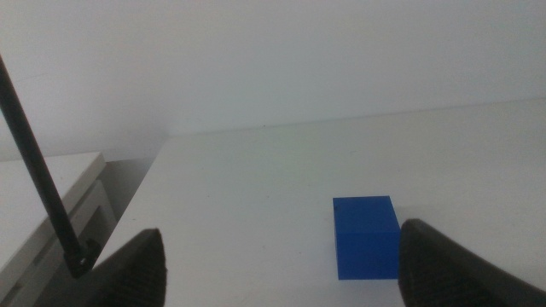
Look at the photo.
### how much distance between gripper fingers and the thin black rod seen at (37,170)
15.8in

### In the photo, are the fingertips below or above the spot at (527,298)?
above

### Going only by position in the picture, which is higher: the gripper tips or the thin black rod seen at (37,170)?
the thin black rod seen at (37,170)

